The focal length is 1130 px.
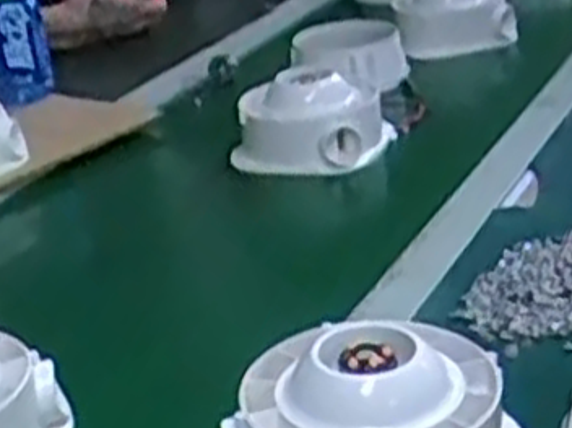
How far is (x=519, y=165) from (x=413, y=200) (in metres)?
0.269

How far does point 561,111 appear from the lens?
1.020m

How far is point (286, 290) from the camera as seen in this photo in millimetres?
1743

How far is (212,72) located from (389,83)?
0.713 feet

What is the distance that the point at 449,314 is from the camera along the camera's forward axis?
2.316 feet

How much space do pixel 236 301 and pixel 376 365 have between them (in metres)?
1.284

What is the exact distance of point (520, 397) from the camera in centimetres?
61.1

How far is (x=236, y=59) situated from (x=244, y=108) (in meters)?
0.248

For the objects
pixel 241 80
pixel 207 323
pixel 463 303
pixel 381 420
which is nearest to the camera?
pixel 381 420

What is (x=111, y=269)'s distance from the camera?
5.960 ft

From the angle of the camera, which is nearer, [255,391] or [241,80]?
[255,391]

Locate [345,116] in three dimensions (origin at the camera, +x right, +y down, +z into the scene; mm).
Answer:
(51, -84, 980)

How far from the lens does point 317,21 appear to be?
119.8 centimetres

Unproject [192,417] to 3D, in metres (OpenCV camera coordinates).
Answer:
(-0.177, 0.385, 2.112)

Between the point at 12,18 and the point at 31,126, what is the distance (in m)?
0.111

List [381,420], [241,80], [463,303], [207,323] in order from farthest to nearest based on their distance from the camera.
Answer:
1. [207,323]
2. [241,80]
3. [463,303]
4. [381,420]

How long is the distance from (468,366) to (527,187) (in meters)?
0.364

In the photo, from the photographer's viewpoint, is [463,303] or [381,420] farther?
[463,303]

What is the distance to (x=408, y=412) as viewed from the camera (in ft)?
1.764

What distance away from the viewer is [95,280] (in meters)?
1.851

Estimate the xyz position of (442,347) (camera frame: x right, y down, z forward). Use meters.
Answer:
(0.082, 0.070, 0.585)

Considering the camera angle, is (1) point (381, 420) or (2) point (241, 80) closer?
(1) point (381, 420)

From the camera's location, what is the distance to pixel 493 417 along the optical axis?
534mm
